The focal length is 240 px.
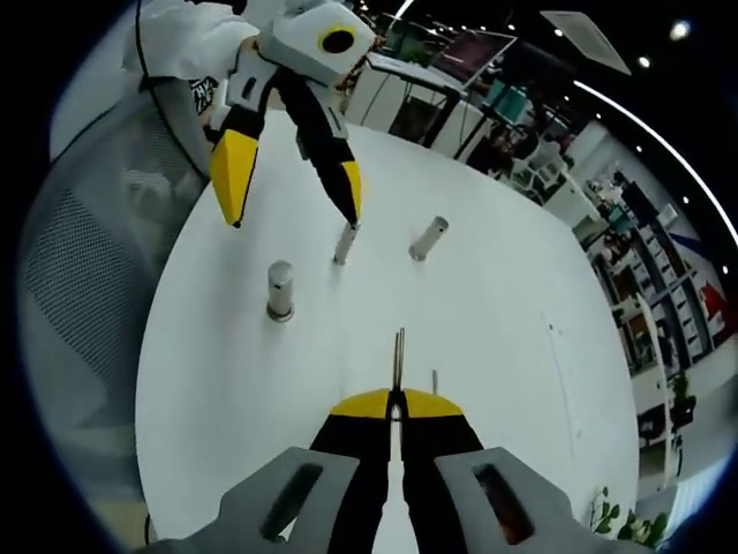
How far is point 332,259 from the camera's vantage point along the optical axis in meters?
0.272

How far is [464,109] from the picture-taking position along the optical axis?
154.1 centimetres

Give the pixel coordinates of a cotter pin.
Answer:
(397, 347)

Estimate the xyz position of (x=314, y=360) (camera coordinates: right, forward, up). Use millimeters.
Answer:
(-62, 206, -69)

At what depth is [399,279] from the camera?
29.3cm

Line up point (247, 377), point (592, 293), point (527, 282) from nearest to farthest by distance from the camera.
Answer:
point (247, 377) → point (527, 282) → point (592, 293)

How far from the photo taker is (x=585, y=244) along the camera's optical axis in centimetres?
276.0

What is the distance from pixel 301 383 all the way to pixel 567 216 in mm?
3575

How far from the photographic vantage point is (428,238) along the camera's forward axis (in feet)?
0.977

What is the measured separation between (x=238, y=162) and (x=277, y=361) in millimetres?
163

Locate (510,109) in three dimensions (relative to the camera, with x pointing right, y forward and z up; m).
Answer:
(0.912, 1.264, 1.260)

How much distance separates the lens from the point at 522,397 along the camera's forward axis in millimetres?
272

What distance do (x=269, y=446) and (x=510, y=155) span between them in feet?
8.181

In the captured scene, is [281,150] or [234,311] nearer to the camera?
[234,311]

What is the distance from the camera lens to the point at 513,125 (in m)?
1.325

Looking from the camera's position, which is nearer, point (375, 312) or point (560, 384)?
point (375, 312)

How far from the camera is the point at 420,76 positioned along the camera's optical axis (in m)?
0.443

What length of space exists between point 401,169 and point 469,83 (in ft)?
1.139
